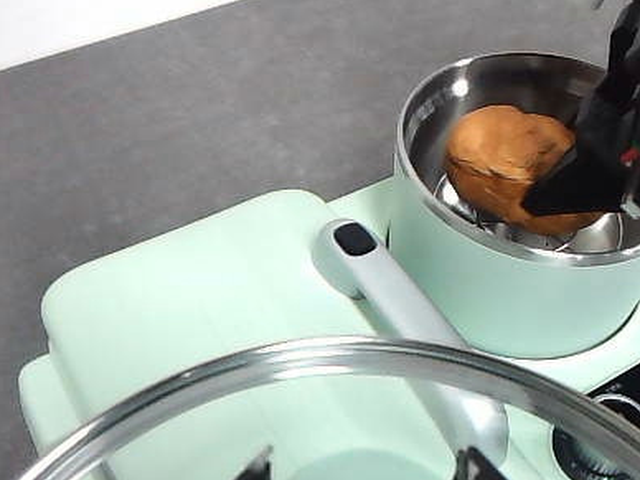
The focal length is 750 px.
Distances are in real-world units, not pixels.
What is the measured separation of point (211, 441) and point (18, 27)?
17.93 inches

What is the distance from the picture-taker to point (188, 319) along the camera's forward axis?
1.245ft

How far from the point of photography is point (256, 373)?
0.564 ft

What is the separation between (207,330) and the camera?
1.229ft

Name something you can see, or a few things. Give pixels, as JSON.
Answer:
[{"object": "lid", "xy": [122, 446]}]

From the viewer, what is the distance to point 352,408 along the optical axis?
32.9cm

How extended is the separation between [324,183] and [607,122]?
245 mm

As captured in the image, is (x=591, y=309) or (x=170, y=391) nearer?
(x=170, y=391)

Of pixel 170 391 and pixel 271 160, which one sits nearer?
pixel 170 391

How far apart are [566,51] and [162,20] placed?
36.7 centimetres

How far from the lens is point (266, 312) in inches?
15.05

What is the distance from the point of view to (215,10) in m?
0.721

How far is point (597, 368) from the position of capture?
39.2 cm

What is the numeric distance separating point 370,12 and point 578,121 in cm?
38.9

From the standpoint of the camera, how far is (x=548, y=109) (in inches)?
17.22

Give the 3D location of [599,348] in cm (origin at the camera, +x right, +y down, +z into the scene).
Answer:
(15.4, 6.0, 40.2)

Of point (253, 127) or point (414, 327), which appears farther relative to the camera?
point (253, 127)

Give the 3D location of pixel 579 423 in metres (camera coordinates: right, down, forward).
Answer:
(0.059, 0.042, 0.166)
